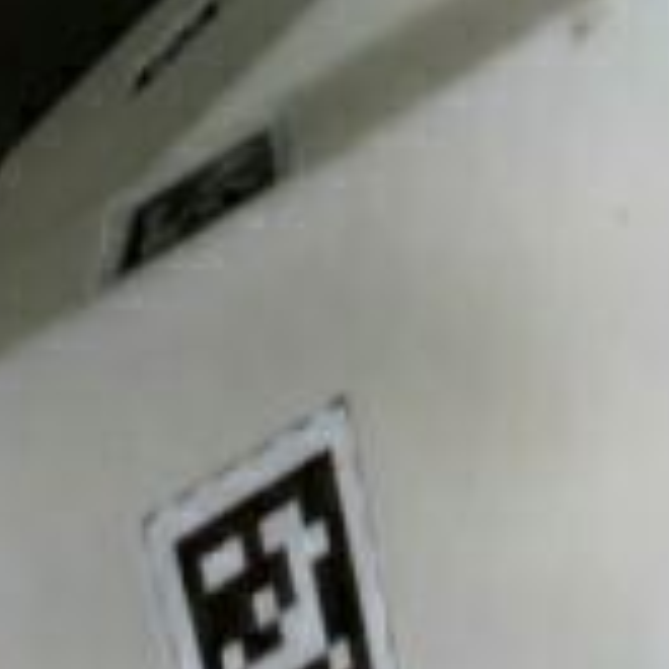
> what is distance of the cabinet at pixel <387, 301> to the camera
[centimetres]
roughly 9.4 cm
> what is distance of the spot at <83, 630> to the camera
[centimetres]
roughly 9.8 cm
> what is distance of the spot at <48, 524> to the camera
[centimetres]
roughly 9.5 cm
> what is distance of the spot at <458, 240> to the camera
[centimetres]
roughly 9.4 cm
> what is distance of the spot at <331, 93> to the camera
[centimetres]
roughly 11.0 cm
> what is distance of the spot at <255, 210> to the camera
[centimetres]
roughly 9.1 cm
